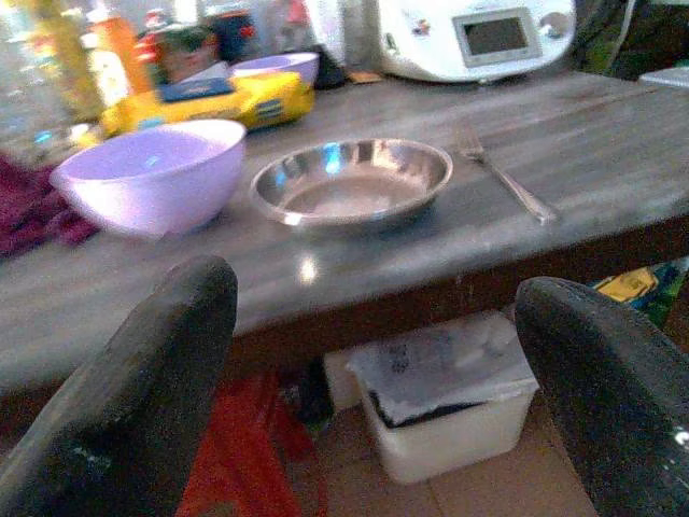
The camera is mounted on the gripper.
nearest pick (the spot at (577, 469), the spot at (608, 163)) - The spot at (577, 469).
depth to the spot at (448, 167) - 0.32 m.
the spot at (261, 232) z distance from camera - 0.34 m.
